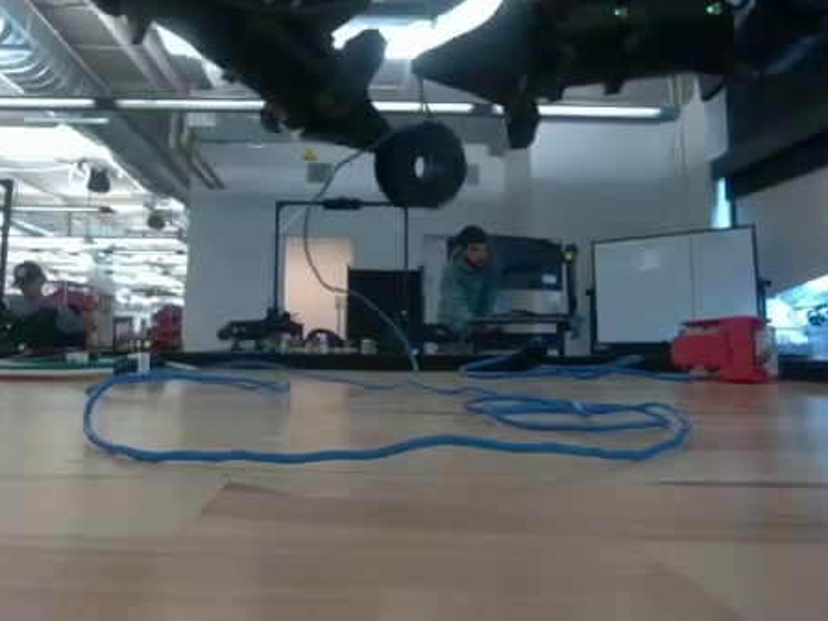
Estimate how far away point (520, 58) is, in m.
0.394
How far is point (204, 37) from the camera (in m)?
0.409
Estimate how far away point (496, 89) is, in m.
0.431
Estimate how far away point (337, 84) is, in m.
0.372
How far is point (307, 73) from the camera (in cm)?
42.9
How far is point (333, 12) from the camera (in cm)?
43.2
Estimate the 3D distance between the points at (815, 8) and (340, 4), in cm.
30.3
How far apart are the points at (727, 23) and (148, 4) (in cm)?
37.8
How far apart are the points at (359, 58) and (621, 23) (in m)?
0.179
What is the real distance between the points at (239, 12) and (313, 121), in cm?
10.1
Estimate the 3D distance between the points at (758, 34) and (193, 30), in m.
0.379
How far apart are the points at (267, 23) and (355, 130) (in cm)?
10.0
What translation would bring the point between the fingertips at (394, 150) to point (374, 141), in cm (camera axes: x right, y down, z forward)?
-1.8, -0.3, -2.0
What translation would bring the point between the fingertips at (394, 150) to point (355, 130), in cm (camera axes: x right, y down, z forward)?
-3.2, -0.8, -3.2
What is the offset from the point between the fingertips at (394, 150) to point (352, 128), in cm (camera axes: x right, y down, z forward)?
-3.5, -0.9, -3.5
